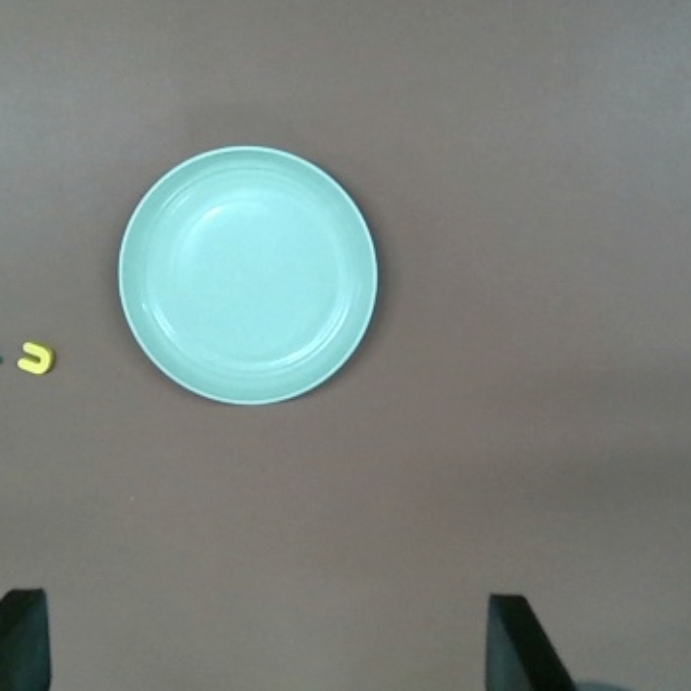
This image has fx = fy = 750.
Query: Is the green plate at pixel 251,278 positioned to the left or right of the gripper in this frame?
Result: Left
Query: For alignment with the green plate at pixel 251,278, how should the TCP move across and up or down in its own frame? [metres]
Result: Left: 0.043 metres, up: 0.059 metres
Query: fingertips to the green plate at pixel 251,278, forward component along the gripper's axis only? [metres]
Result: 0.436 metres
